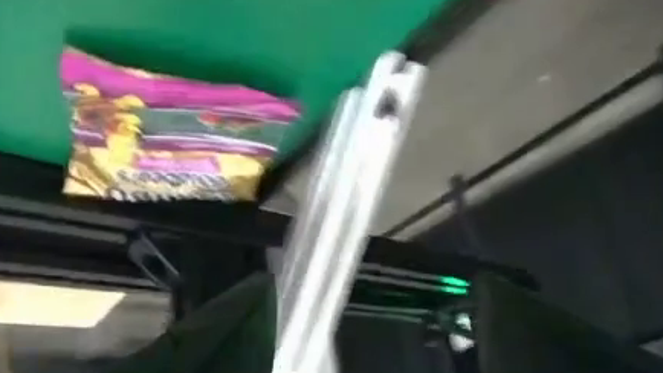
The real width of the packet at pixel (176, 136) is roughly 8.3 cm.
The packet at pixel (176, 136) appears at a camera distance of 20.2 cm.
The silver bracket at pixel (373, 113) appears at a camera distance of 19.5 cm.
